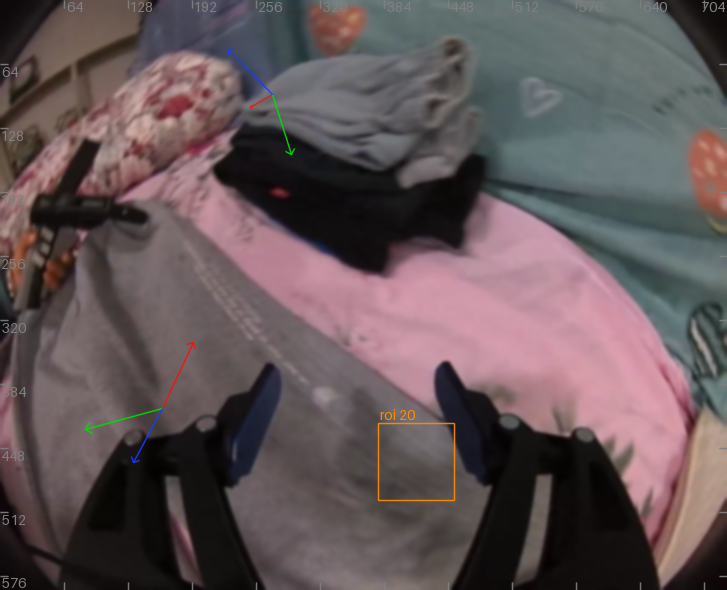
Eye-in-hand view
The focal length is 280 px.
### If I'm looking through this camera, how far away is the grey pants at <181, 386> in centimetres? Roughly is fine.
15 cm

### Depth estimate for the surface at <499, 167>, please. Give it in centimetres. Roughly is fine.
27 cm

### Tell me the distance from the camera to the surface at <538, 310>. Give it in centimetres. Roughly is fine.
20 cm

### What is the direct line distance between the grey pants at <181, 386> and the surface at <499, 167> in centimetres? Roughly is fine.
37 cm

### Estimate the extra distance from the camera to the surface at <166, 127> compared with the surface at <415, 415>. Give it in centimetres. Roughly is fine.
20 cm

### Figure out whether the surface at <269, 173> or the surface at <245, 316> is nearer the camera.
the surface at <245, 316>

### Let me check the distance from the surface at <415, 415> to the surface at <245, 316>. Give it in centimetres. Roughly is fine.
14 cm

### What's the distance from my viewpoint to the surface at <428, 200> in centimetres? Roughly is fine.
21 cm

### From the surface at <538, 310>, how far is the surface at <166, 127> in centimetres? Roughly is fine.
64 cm

